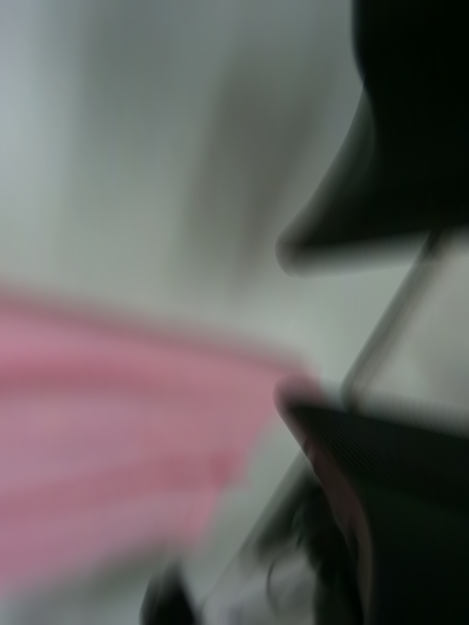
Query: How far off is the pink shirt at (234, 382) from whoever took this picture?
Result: About 10.5 inches.
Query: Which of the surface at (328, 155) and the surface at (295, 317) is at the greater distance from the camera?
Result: The surface at (295, 317).
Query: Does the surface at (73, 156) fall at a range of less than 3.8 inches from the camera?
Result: Nope.
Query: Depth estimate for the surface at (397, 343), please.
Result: About 13.7 inches.
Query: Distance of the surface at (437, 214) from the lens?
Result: About 3.0 inches.
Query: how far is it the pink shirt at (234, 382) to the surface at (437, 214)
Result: About 8.1 inches.
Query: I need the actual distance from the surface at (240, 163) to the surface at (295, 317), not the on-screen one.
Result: About 4.6 inches.
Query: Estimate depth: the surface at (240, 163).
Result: About 6.9 inches.
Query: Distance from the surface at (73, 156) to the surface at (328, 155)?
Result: About 4.9 inches.
